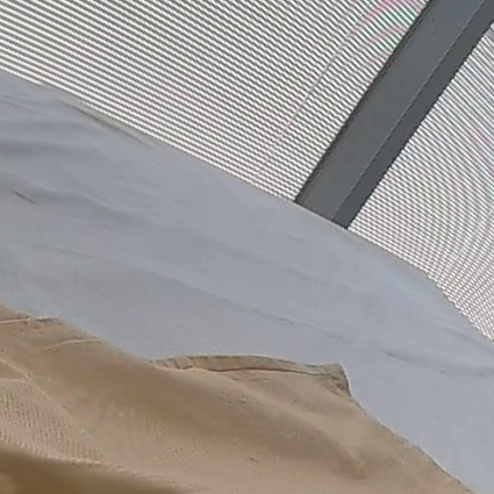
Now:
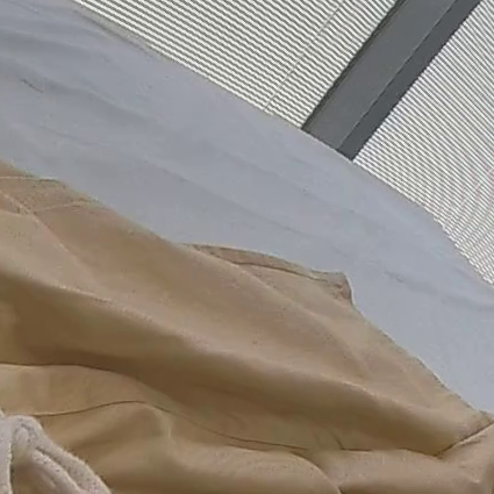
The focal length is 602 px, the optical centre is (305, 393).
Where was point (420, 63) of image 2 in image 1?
[407, 129]
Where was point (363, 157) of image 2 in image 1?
[361, 219]
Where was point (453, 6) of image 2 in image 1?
[436, 71]
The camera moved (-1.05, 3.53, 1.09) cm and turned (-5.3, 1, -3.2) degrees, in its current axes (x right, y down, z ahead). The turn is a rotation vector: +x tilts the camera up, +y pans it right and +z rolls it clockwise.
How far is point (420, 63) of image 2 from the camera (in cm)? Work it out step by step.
Same point in image 1: (407, 129)
Lens distortion: too large to triangulate
Depth ≈ 133.3 cm
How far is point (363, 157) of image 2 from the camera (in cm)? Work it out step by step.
Same point in image 1: (361, 219)
Lens distortion: too large to triangulate
Depth ≈ 148.7 cm
